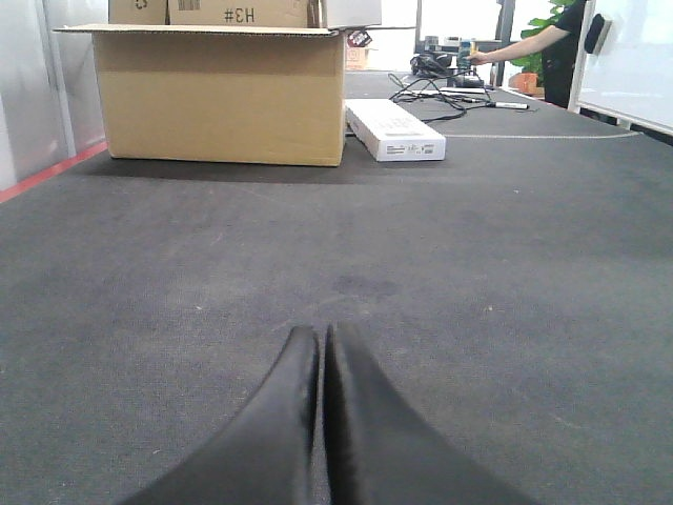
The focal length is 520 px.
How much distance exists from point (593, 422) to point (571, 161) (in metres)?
0.822

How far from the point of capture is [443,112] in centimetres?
166.0

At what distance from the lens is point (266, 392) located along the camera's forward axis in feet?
0.282

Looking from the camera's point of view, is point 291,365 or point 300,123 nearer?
point 291,365

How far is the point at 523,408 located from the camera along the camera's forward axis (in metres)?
0.370

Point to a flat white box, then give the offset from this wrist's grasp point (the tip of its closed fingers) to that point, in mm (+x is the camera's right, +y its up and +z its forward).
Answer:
(395, 130), offset (150, 242, 987)

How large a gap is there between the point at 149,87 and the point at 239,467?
3.264ft

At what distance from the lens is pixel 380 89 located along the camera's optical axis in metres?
2.276

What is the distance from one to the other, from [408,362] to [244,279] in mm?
211

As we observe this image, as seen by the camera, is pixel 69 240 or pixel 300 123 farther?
pixel 300 123

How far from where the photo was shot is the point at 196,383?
1.289 feet

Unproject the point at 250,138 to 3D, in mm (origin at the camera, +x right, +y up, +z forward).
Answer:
(-142, 175, 989)

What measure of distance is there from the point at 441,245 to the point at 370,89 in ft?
5.729

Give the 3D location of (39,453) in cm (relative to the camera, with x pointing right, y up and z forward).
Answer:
(-17.9, -14.0, 32.8)

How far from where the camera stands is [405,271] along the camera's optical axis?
57.6cm

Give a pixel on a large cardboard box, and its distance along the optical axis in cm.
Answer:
(219, 93), 95.7 cm

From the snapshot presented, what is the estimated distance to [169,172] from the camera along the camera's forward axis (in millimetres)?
951

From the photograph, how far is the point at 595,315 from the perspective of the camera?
0.492m

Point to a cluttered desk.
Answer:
(463, 74)

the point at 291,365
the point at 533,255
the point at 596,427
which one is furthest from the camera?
the point at 533,255
